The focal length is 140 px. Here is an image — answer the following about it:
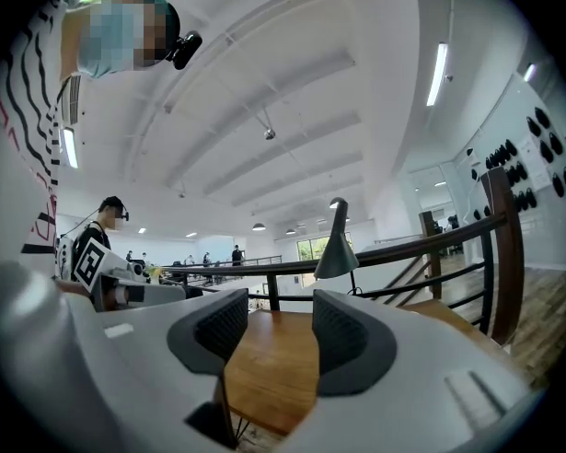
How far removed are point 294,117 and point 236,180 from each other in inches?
118.55

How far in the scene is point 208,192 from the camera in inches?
205.72

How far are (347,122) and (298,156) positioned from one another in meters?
1.81

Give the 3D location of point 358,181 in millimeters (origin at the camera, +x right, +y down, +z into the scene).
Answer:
(3287, -1920, 5493)

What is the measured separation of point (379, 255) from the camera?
0.71 metres

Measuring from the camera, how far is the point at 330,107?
103.32 inches

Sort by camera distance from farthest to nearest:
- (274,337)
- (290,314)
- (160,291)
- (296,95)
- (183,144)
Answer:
(183,144) > (296,95) > (290,314) > (274,337) > (160,291)

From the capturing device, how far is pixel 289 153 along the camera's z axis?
12.806 feet

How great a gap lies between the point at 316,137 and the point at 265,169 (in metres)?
2.04

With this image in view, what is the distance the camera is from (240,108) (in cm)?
237.9

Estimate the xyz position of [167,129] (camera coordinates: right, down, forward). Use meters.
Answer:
(-2.656, -2.255, 2.225)

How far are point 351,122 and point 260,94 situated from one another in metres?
2.43

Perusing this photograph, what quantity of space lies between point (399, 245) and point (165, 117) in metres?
4.19

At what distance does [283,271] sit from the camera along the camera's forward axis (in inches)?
39.32

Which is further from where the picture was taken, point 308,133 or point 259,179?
point 259,179

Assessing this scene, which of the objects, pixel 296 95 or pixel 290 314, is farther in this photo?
pixel 296 95

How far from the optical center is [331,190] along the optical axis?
19.371 feet

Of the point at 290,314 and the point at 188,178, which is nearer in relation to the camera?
the point at 290,314

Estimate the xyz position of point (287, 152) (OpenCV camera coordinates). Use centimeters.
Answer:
(15.1, -224.4, 391.0)

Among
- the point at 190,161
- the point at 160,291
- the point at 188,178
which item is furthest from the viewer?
the point at 188,178

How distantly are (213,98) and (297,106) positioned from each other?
1820mm

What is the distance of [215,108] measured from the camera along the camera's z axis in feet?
7.27

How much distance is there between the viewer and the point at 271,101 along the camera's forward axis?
2280 mm
